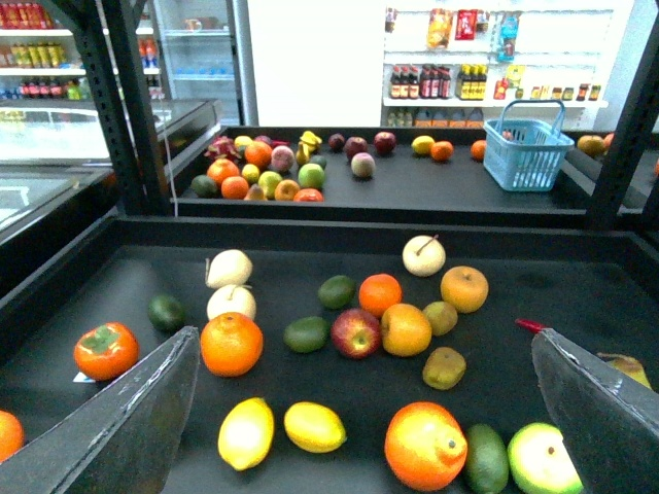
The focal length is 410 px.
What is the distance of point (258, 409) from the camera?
1.736 ft

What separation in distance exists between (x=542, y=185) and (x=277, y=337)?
927mm

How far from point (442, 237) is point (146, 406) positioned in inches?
34.34

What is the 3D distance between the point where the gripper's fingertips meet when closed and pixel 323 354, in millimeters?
590

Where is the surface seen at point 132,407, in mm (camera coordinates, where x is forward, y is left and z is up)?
(72, 35, -27)

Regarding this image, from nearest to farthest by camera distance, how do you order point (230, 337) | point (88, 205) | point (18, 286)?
point (230, 337) < point (18, 286) < point (88, 205)

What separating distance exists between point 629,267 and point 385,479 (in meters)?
0.707

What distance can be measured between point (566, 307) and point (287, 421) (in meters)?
0.563

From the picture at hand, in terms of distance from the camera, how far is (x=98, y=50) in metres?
0.786

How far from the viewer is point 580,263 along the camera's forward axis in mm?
882

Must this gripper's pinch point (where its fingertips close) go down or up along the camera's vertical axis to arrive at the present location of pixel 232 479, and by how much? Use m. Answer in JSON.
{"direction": "down", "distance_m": 0.256}

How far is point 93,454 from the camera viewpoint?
0.063m

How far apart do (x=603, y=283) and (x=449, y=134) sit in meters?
0.910

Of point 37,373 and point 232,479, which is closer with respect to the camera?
point 232,479

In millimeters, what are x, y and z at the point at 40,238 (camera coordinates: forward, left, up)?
(828, 589, 30)

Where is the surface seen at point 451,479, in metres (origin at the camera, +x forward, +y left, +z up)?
(0.456, -0.137, -0.254)

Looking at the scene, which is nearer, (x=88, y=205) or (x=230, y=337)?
(x=230, y=337)

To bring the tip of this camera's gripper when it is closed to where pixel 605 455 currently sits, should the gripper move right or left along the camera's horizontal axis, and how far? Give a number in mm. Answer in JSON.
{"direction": "right", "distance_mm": 45}

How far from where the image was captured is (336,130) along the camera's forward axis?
64.62 inches

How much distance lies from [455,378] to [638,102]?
638 mm

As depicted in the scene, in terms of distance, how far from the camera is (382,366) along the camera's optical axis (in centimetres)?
64.5

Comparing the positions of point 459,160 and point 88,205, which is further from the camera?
point 459,160

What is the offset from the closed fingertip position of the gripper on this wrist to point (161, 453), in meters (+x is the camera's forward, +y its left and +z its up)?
(-0.018, 0.042, -0.018)

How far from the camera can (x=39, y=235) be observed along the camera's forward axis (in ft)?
2.708

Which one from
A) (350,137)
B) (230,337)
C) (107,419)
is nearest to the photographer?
(107,419)

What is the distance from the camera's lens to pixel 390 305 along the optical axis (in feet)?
2.349

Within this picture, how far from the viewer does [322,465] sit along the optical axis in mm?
512
